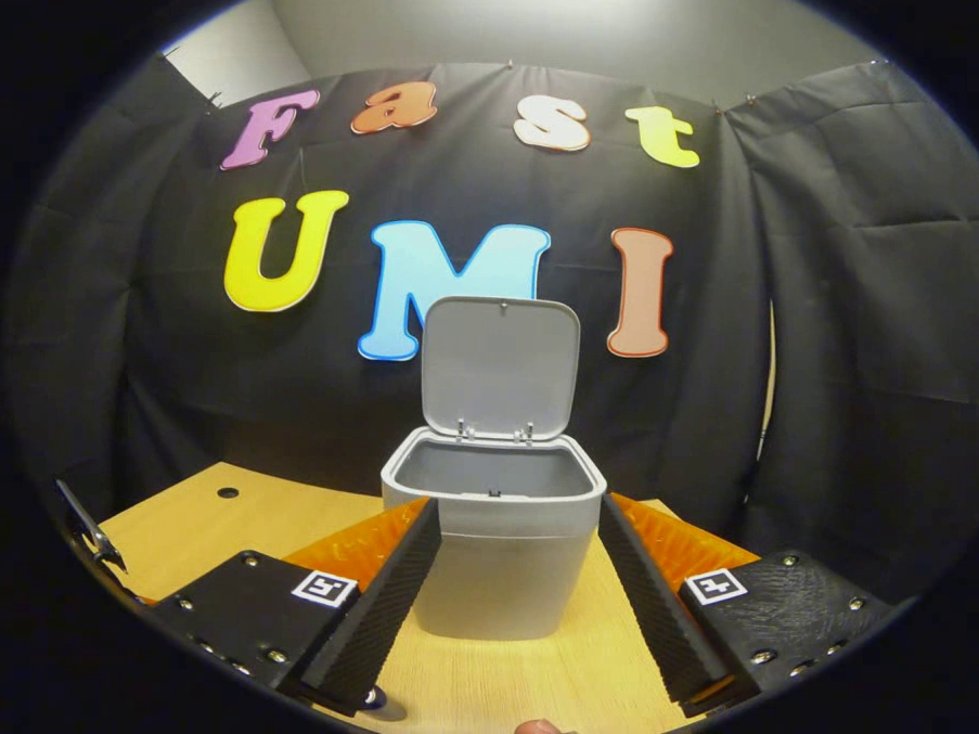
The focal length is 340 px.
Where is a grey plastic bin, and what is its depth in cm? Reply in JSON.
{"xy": [494, 461], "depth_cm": 46.1}
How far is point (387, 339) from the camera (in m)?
0.623
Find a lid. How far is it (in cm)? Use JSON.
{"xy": [499, 347], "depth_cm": 43.9}
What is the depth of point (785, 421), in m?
0.616
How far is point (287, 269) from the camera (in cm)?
60.9
